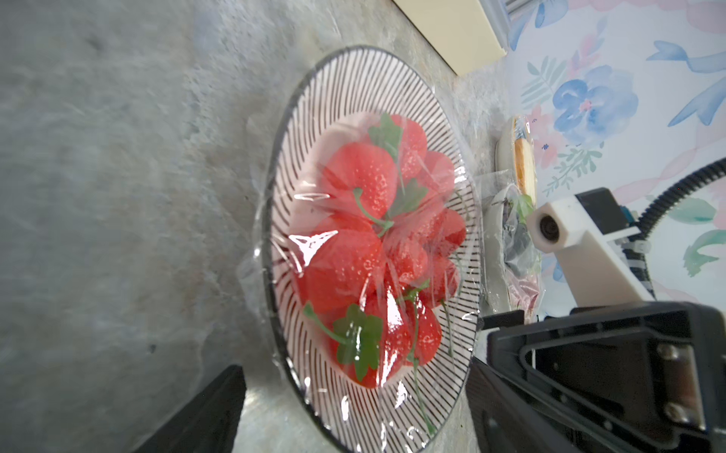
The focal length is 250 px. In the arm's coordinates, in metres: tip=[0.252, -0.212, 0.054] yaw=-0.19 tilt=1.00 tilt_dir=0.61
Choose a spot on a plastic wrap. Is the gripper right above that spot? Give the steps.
Plastic wrap: pixel (404, 268)
Spot straight below the gripper: (295, 352)
Error right in the image ≈ 0.023 m
Error up in the image ≈ 0.037 m
Image right, in the arm's axes = (cos(yaw), sin(yaw)) = (cos(-0.19), sin(-0.19)) = (0.982, -0.189)
Image up, in the arm's axes = (-sin(yaw), cos(yaw)) = (0.189, 0.982)
Move = error right × image right + error up × image up = 0.023 × (0.982, -0.189) + 0.037 × (0.189, 0.982) = (0.030, 0.032) m
Target = tip + move = (0.252, -0.212) + (0.030, 0.032) = (0.282, -0.180) m
Length of the move = √(0.030² + 0.032²) = 0.044 m
Lined up (within 0.02 m)? 0.044 ≥ 0.02, so no
